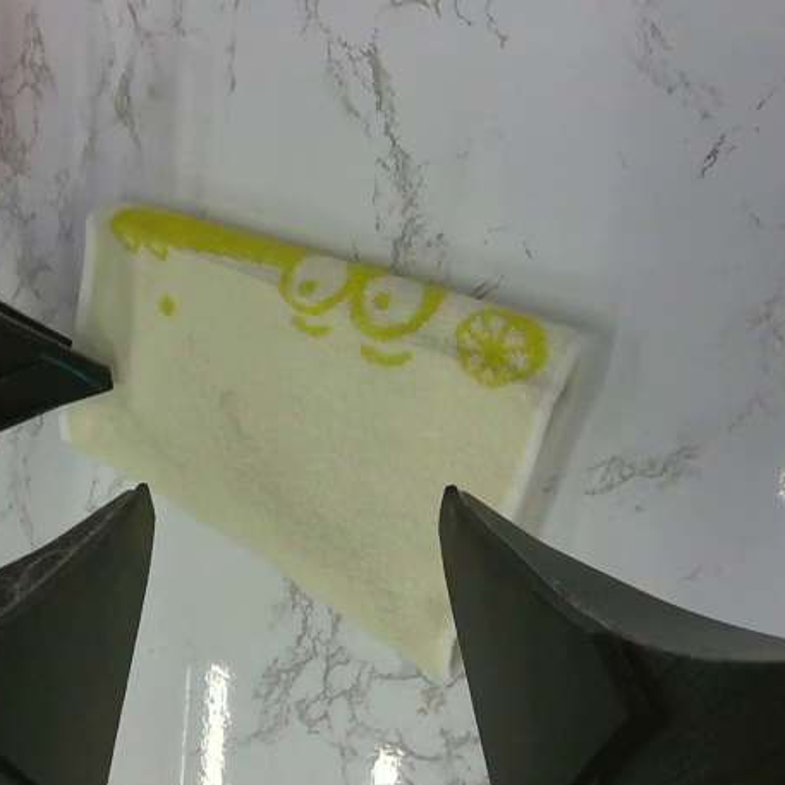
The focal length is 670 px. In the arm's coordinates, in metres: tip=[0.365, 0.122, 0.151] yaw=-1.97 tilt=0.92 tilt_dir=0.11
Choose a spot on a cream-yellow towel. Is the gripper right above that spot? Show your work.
Cream-yellow towel: at (303, 395)
Where the gripper would land: (474, 441)
Gap right in the image: about -0.076 m
Gap up in the image: about 0.015 m
Image right, in the arm's axes = (cos(yaw), sin(yaw)) = (cos(-1.97), sin(-1.97)) = (-0.389, -0.921)
Image up, in the arm's axes = (-sin(yaw), cos(yaw)) = (0.921, -0.389)
Move = gap right * image right + gap up * image up = -0.076 * (-0.389, -0.921) + 0.015 * (0.921, -0.389) = (0.043, 0.064) m
New position = tip + move = (0.365, 0.122) + (0.043, 0.064) = (0.408, 0.186) m
Length of the move = sqrt(0.043^2 + 0.064^2) = 0.077 m
Lined up (within 0.02 m)? 0.077 >= 0.02, so no
